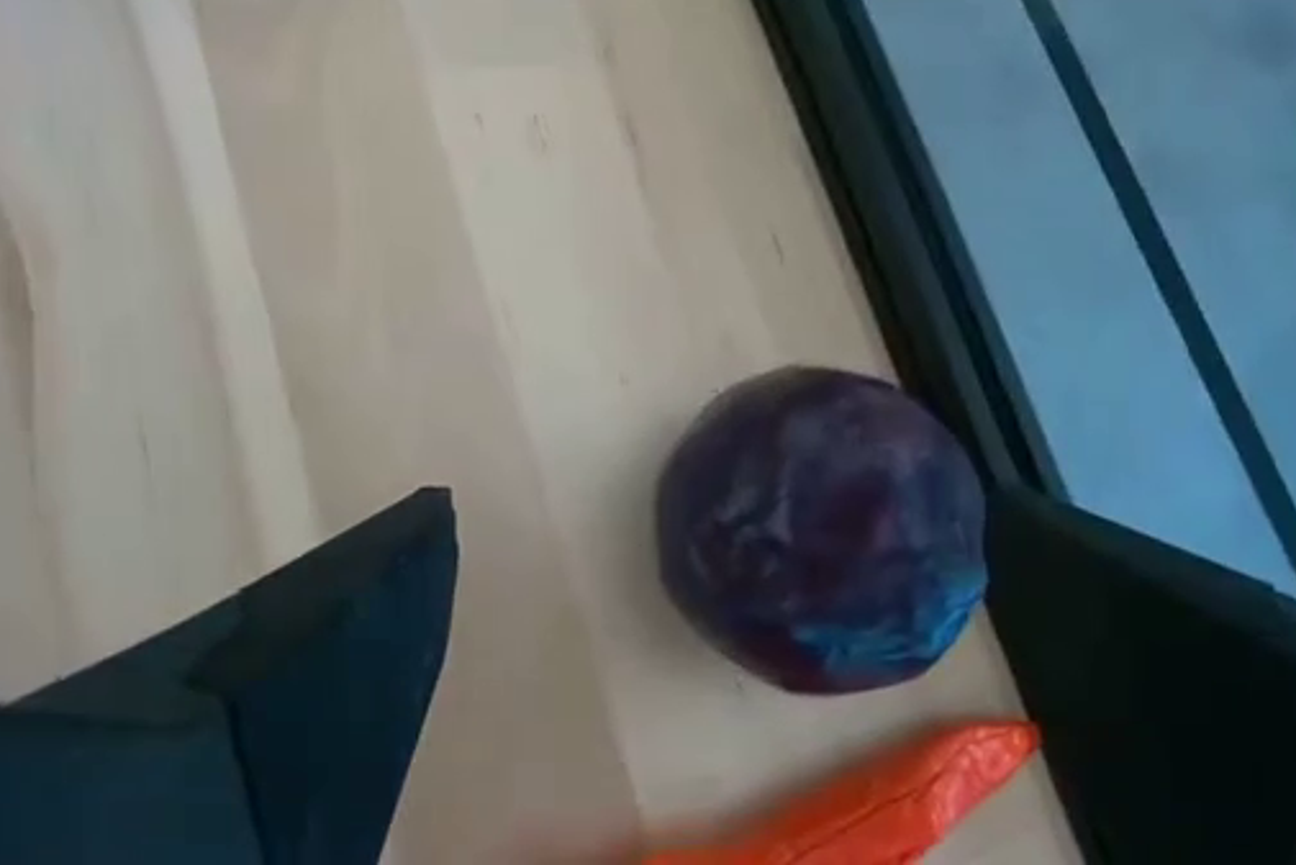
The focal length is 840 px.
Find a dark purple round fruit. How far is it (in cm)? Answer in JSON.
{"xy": [822, 496], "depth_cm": 15.3}
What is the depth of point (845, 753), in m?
0.18
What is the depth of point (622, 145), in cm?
21.3
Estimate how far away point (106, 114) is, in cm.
17.8
